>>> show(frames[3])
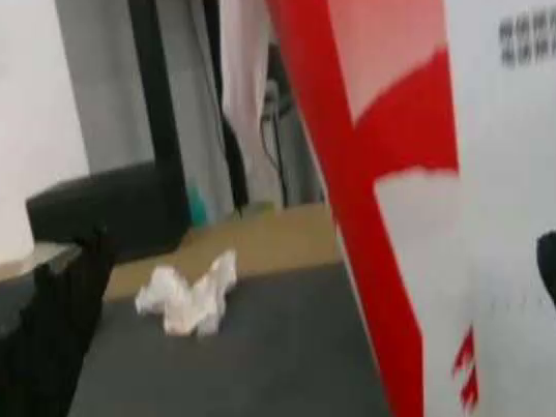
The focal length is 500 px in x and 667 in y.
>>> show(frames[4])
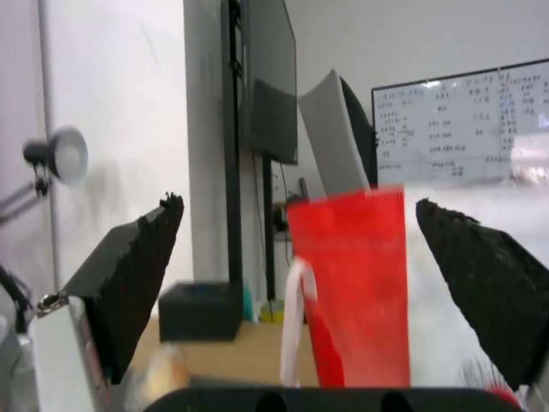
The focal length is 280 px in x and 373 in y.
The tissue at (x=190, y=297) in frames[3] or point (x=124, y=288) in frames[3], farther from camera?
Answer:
point (x=124, y=288) in frames[3]
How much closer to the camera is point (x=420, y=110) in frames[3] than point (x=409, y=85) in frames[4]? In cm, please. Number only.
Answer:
242.0
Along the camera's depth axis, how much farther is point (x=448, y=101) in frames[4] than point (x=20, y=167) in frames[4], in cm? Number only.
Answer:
153.7
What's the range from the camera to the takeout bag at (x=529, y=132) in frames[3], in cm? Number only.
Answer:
15.9
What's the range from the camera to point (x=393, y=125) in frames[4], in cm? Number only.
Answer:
262.3
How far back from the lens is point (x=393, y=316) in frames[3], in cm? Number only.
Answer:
18.6
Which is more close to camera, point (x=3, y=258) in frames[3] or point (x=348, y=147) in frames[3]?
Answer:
point (x=348, y=147) in frames[3]
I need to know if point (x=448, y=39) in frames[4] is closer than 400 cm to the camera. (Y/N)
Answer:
Y
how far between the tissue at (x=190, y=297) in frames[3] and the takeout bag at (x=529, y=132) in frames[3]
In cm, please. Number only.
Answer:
39.1
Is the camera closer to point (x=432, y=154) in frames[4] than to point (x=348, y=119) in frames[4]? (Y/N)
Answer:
N
